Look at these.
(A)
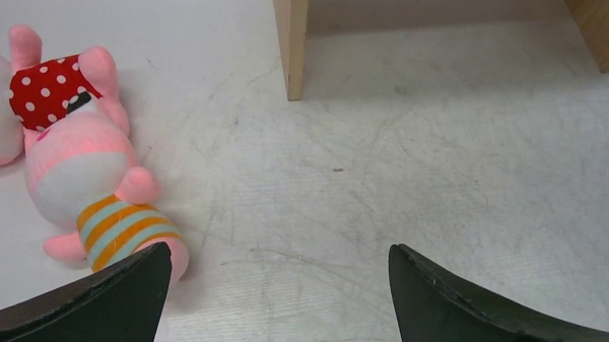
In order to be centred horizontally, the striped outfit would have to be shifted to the right.
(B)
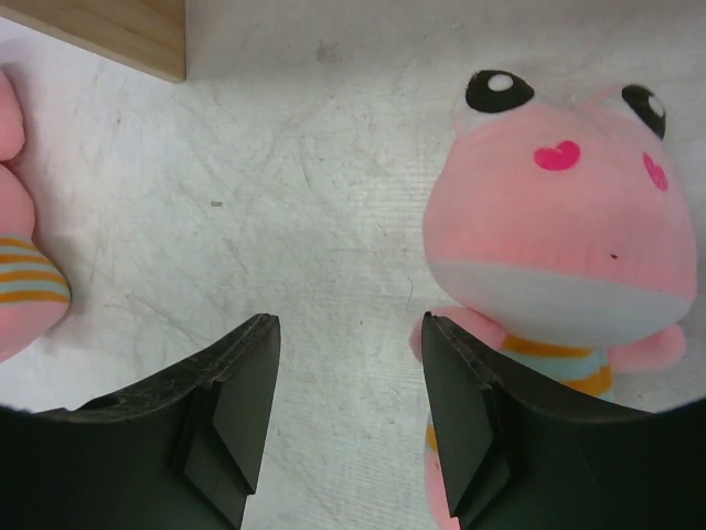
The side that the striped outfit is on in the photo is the left.
